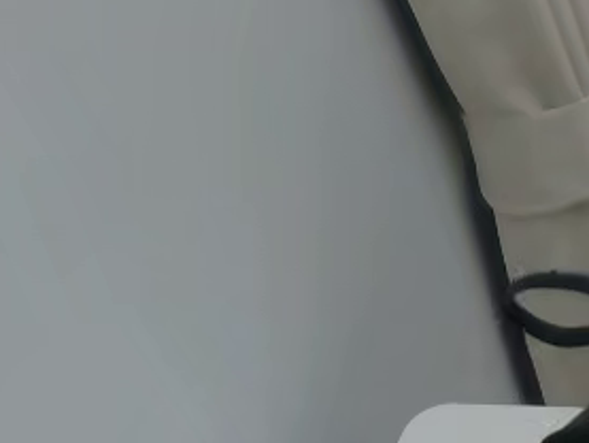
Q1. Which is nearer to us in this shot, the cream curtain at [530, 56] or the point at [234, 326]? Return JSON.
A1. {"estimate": "point at [234, 326]"}

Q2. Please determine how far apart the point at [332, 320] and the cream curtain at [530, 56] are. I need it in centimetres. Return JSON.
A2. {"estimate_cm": 32.1}

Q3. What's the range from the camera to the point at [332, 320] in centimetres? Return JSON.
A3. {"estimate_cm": 104.3}

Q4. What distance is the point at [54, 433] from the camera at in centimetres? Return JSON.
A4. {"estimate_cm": 72.3}

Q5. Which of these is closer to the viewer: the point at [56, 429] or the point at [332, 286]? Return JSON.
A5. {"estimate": "point at [56, 429]"}

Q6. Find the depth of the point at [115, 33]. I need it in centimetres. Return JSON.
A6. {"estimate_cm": 79.6}

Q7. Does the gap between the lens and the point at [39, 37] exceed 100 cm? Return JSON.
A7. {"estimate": false}

